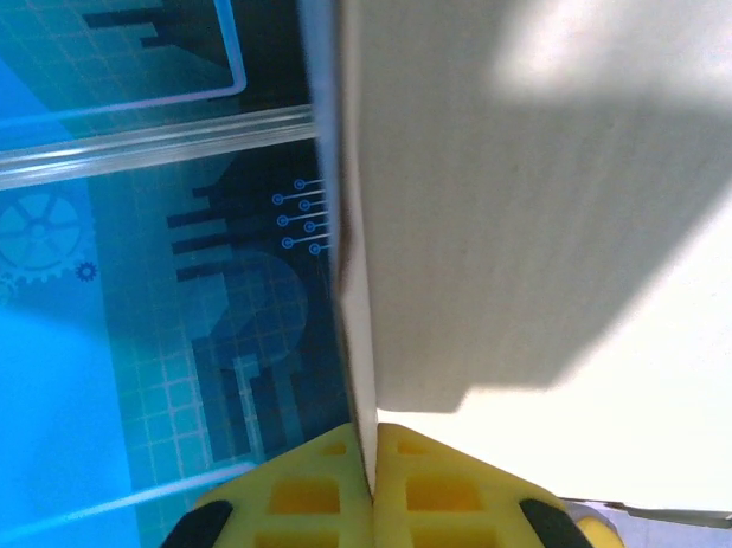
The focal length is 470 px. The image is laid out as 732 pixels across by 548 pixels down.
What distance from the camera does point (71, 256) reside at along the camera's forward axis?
68.2 centimetres

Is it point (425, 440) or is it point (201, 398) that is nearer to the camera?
point (425, 440)

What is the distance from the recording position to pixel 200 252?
2.313ft

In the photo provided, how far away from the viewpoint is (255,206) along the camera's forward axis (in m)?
0.732

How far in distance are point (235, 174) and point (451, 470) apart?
2.394ft

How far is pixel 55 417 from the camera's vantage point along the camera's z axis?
629 millimetres

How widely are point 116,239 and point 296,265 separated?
27.2cm

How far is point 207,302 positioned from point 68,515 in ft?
1.081

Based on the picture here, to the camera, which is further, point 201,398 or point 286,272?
point 286,272

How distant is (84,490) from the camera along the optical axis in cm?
61.2

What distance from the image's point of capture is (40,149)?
685 mm

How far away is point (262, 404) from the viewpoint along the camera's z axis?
26.13 inches

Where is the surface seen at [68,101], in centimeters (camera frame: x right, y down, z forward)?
(-39.5, -22.9, 61.3)

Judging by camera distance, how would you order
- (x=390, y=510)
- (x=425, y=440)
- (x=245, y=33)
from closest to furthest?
(x=390, y=510) < (x=425, y=440) < (x=245, y=33)

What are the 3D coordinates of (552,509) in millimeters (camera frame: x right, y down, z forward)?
(25, 31, 60)

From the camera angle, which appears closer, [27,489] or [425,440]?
[425,440]

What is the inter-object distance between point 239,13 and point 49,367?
0.537 meters

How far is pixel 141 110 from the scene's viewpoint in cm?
66.6

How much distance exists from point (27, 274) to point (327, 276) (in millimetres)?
435

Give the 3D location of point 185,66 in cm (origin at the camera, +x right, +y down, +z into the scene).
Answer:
(-23.5, -27.0, 60.3)

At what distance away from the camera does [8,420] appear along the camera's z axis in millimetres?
621

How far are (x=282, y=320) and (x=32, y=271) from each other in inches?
14.53

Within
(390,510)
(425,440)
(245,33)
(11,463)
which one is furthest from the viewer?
(11,463)
